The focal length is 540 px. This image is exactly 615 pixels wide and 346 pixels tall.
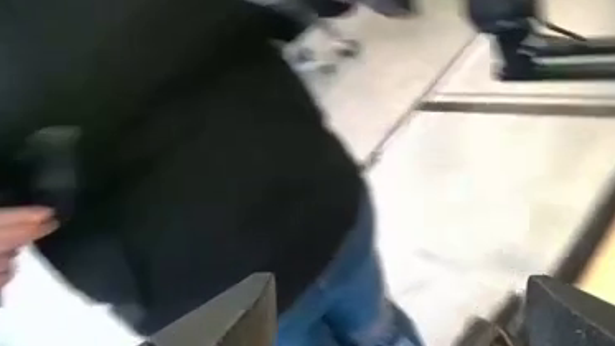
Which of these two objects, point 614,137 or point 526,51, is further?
point 614,137

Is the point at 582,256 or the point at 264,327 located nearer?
the point at 264,327

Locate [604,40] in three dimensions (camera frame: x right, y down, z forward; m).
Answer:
(0.411, -0.184, 0.717)

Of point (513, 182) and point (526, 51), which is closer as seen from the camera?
point (526, 51)

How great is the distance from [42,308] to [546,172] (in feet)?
9.96

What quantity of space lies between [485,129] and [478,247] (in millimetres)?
674

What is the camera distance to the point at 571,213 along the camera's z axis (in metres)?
1.62

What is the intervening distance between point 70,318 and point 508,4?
3.01 metres

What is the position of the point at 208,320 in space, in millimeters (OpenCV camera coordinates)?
(-15, 23, 83)

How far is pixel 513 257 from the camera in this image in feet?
5.33

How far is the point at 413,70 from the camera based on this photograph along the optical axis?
3057 mm

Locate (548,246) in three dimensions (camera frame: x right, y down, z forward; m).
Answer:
(0.744, 0.225, 1.582)

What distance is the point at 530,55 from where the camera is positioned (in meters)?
0.76

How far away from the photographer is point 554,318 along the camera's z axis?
88mm

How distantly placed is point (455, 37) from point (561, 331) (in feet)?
10.47

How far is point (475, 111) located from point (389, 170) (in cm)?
46.9

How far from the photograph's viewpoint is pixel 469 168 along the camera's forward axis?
2.10 metres

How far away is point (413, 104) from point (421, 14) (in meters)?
1.15

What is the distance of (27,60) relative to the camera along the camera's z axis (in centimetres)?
48.1

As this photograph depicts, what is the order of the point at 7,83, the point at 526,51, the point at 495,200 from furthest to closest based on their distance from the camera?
the point at 495,200 > the point at 526,51 > the point at 7,83

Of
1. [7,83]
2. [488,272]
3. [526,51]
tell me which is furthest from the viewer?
[488,272]

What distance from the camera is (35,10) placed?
483mm

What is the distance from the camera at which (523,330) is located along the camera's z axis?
0.46m
